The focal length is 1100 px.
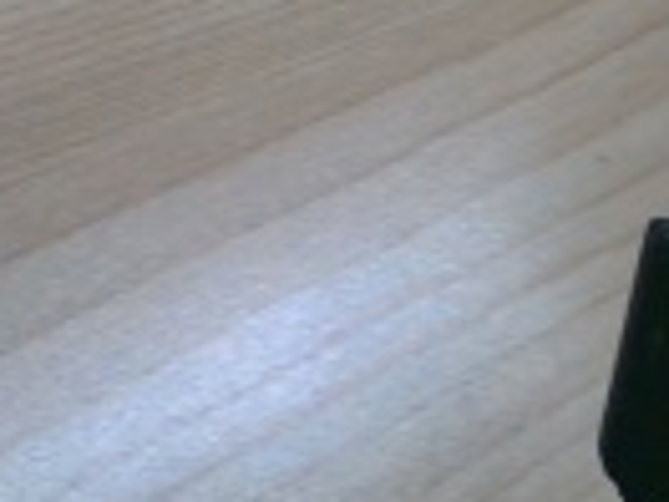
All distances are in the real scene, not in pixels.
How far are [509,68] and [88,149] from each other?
2.79 inches

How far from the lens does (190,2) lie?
177 millimetres

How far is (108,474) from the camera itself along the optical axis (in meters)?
0.13

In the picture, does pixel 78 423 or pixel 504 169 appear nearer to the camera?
pixel 78 423

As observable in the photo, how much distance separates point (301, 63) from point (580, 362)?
60 millimetres

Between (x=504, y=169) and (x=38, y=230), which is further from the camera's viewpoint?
(x=504, y=169)

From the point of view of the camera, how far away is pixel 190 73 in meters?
0.17

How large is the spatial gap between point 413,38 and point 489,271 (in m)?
0.04

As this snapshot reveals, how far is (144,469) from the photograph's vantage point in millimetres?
134

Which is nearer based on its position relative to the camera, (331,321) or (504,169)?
(331,321)

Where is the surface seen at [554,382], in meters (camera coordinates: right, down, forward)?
(0.028, 0.018, 0.159)

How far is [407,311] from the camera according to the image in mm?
158

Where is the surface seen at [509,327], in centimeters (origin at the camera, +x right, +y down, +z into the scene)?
(2.2, 1.0, 16.1)

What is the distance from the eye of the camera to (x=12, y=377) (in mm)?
134

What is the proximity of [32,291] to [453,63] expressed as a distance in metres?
0.08

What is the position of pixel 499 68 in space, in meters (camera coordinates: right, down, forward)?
(0.024, -0.029, 0.188)

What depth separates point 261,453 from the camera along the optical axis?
0.14m

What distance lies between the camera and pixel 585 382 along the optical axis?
0.525ft

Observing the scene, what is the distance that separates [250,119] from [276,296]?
3.0cm

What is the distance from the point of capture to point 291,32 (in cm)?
18.0

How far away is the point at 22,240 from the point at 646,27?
0.371 ft
